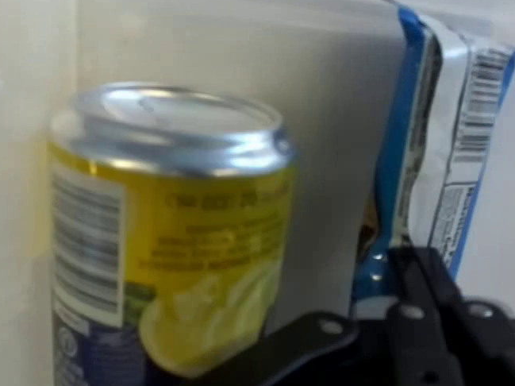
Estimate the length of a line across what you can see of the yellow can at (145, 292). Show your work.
Physical size ≈ 5.3 cm
Edges: (51, 295), (277, 290)
Size in the image = √((277 − 51)² + (295 − 290)²) = 226 px
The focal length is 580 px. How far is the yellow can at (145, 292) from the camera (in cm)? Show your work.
Depth = focal length × physical size / size in the image = 580 × 5.3 / 226 = 13.6 cm
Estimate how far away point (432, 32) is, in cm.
15.7
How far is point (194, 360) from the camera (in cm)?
13.6
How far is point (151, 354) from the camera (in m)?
0.134
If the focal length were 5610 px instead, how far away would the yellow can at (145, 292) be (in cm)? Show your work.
Depth = focal length × physical size / size in the image = 5610 × 5.3 / 226 = 131.6 cm
